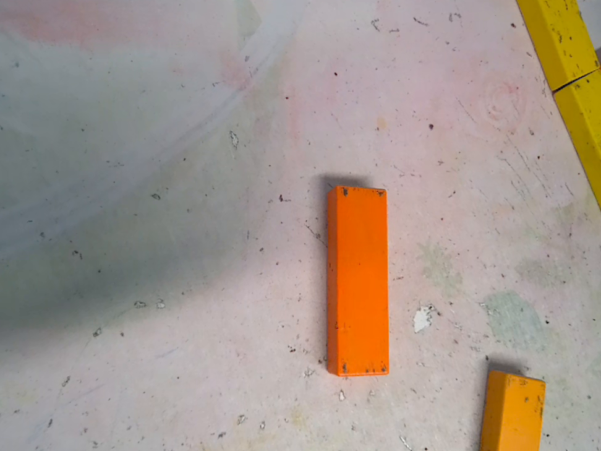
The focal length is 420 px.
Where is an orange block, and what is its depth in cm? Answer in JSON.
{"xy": [359, 270], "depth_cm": 20.7}
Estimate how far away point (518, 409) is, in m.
0.227
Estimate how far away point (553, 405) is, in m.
0.250
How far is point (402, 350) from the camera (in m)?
0.225
